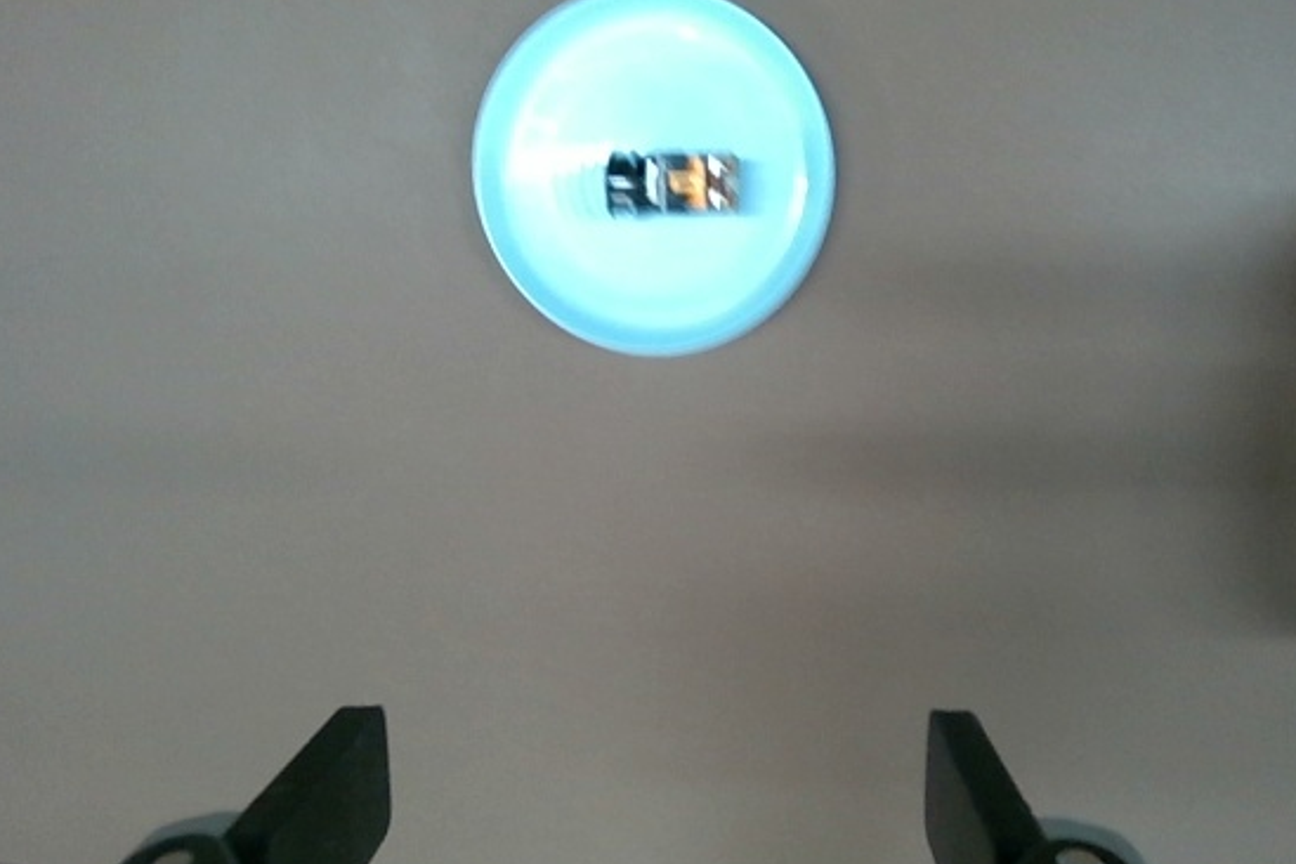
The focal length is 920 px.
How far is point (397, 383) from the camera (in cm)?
51.9
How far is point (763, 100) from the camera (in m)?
0.472
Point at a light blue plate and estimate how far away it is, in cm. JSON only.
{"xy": [638, 67], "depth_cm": 47.3}
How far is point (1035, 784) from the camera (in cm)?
56.2
